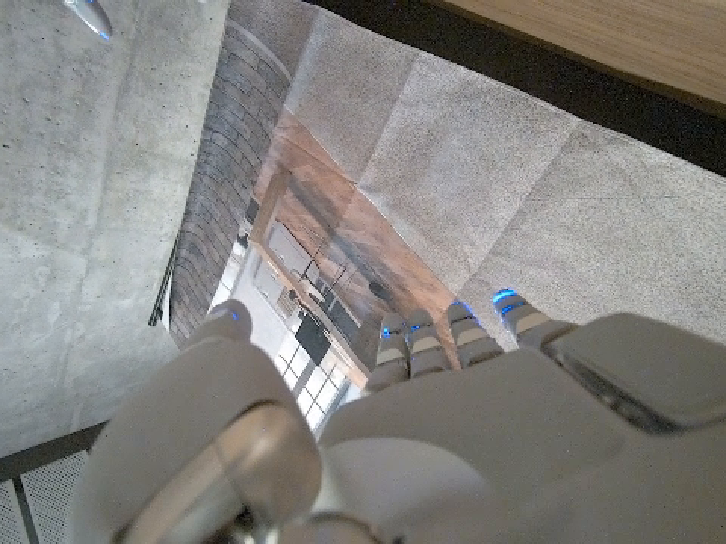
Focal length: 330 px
Along the viewing direction, how far away is the spot at (x=463, y=130), in centimeters? Round it. Answer in JSON.
Answer:
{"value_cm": 47}
How far away from the viewer does the spot at (x=177, y=124) sit, in centimeters? Round it. Answer in JSON.
Answer:
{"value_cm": 85}
Is the spot at (x=673, y=82) farther from the camera than the spot at (x=531, y=61), or is it the other way around? Answer in JSON.
Answer:
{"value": "spot at (x=531, y=61)"}
From this vantage point, how far off is the spot at (x=363, y=144), in centimeters? Round it. Answer in JSON.
Answer:
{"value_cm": 55}
The spot at (x=673, y=82) is how far from the spot at (x=177, y=124), in centimeters? Round it. Answer in JSON.
Answer:
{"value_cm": 94}
What's the distance from my viewpoint to the spot at (x=77, y=386), in centimeters? Round it. Answer in JSON.
Answer:
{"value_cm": 109}
From the camera, how far is the spot at (x=27, y=484), in centimeters? Round it. Answer in JSON.
Answer:
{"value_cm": 101}
Please estimate how far the spot at (x=363, y=144) lies from the spot at (x=27, y=484). In centimeters, please. Round it. Answer in JSON.
Answer:
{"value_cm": 147}
